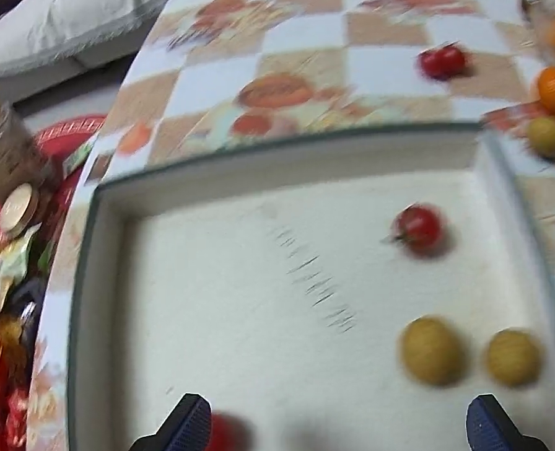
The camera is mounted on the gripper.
Input: Say how much deeper the spot at x=116, y=26 sits than the red tomato @ x=418, y=227.
Output: 813 millimetres
Input: Which one is closer to the lens, the spot at x=481, y=443 or the tray @ x=100, y=269, in this image?
Output: The spot at x=481, y=443
Input: What's the range from the camera to the spot at x=257, y=291?
Output: 176 millimetres
Input: How distant is the red tomato @ x=418, y=227 from the tray @ x=100, y=269?
Output: 157 millimetres
Input: How far back from the lens is the spot at x=99, y=203?
Output: 193 millimetres
Input: How far does the camera sit from the spot at x=199, y=18?
Output: 341 millimetres
Input: Pick the nearer of the spot at x=189, y=54 and the spot at x=206, y=303.
Output: The spot at x=206, y=303
Input: Kindly provide the distance between the spot at x=206, y=303 and the spot at x=481, y=443.
Output: 136 millimetres
